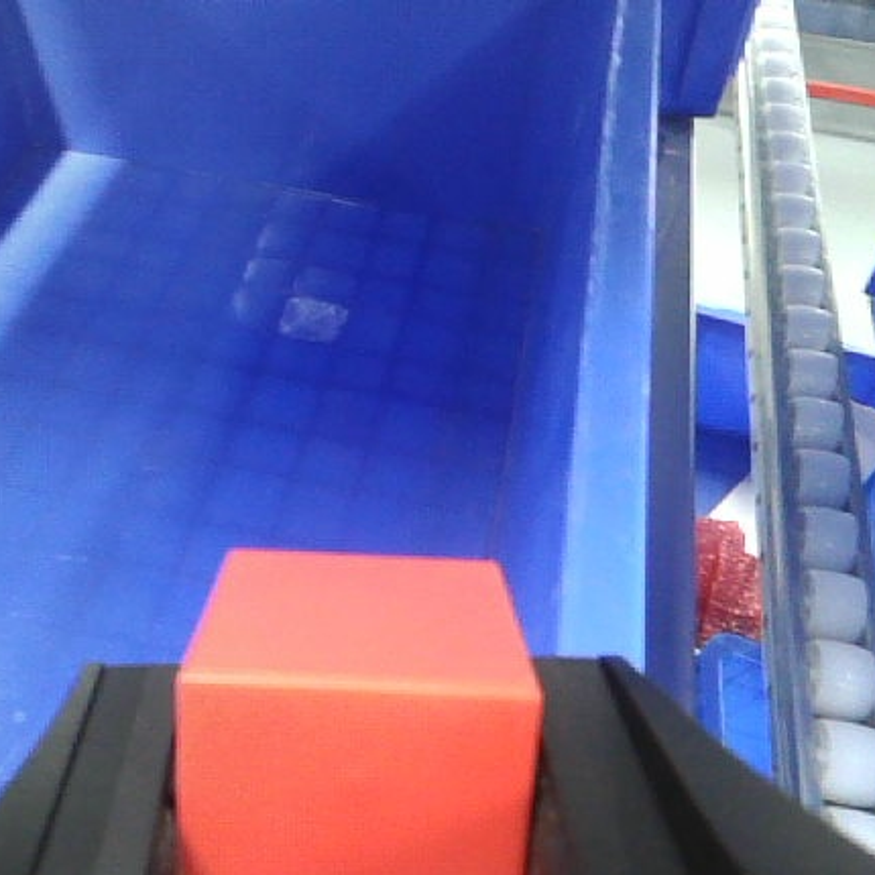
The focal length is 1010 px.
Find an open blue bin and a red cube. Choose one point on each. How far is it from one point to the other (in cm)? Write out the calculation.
Open blue bin: at (593, 306), depth ~ 27.3 cm
Red cube: at (359, 764), depth ~ 9.1 cm
Offset across the image ~ 9.4 cm
Depth offset = 27.3 - 9.1 = 18.2 cm
Total distance = sqrt(offset across the image**2 + depth offset**2) = sqrt(9.4**2 + 18.2**2) = 20.5 cm
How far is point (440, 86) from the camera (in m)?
0.520
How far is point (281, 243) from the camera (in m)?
0.554
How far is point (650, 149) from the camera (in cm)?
32.3
